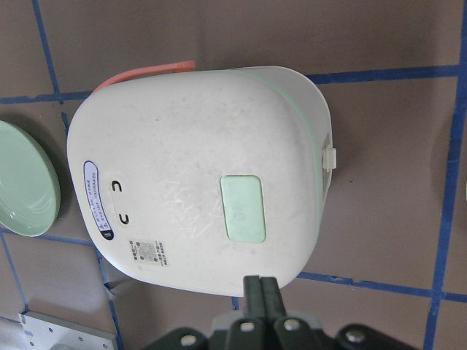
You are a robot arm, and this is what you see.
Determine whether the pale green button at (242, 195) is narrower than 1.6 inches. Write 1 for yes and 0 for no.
1

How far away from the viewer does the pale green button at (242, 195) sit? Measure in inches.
8.1 inches.

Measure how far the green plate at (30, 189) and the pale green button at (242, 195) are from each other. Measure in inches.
19.4 inches.

